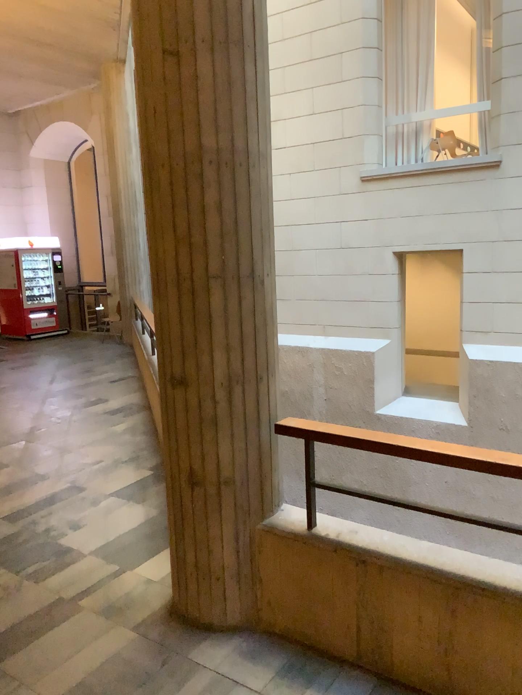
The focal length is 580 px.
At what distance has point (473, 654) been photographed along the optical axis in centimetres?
200

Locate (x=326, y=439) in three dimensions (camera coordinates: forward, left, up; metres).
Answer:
(2.32, -0.27, -0.40)

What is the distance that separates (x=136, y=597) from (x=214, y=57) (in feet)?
7.85

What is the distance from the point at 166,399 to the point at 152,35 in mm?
1416

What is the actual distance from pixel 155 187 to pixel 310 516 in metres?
1.49

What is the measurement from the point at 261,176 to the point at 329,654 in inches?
77.3

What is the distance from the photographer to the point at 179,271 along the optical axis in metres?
2.28

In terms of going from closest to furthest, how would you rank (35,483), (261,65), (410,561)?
(410,561) → (261,65) → (35,483)

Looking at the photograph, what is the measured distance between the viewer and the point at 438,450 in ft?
6.90

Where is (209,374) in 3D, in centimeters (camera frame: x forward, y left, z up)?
(234, 20, -14)

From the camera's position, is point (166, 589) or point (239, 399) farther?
point (166, 589)

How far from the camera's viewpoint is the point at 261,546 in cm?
249

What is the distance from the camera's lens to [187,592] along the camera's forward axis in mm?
2562

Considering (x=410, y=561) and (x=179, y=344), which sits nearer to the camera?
(x=410, y=561)

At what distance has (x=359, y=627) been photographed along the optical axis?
2.26 meters

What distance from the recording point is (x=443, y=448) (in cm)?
212

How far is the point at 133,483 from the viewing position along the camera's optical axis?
4.09 meters

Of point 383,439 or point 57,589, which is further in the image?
point 57,589

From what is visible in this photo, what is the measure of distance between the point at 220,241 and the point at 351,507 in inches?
49.0

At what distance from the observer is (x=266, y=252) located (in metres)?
2.40

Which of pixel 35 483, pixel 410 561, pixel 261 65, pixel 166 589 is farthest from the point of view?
pixel 35 483

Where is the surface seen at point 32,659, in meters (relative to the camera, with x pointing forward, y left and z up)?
(2.35, 0.92, -1.30)

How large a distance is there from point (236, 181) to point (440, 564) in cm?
161
